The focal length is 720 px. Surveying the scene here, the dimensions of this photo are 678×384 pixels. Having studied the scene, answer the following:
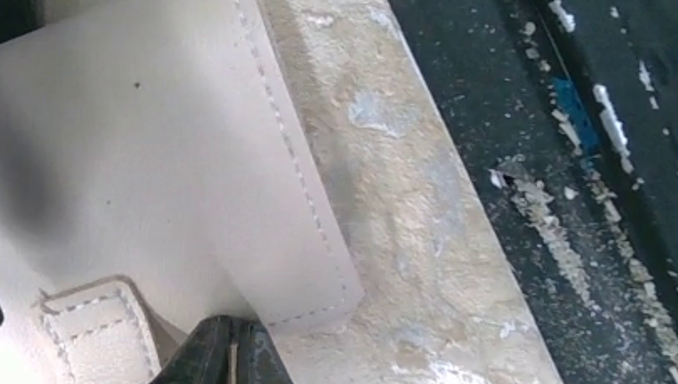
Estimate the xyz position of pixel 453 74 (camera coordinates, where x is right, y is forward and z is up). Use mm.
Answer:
(23, 151, 24)

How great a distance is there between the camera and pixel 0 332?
0.455ft

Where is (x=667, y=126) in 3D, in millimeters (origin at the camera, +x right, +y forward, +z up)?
(62, 144, 12)

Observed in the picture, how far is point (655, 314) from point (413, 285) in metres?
0.05

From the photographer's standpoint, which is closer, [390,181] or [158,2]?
[158,2]

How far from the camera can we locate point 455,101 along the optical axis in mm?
152

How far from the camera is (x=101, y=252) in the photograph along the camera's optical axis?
0.14 metres

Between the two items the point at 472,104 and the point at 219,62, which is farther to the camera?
the point at 472,104

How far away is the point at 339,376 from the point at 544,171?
0.06 metres

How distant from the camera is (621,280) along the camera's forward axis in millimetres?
158

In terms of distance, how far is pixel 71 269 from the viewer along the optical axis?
0.14 metres

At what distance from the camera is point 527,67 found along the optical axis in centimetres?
15.2

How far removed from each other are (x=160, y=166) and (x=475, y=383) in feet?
0.27

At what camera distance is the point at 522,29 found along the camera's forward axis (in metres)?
0.15

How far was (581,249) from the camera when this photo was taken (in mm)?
158

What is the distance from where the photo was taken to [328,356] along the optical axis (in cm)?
15.9

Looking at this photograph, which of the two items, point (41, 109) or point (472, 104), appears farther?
point (472, 104)

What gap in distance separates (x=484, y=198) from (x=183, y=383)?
8.1cm

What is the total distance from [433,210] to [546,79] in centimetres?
3.5

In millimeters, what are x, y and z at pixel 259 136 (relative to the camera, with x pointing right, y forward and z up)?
(-15, 135, 10)

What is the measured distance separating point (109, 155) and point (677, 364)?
127mm
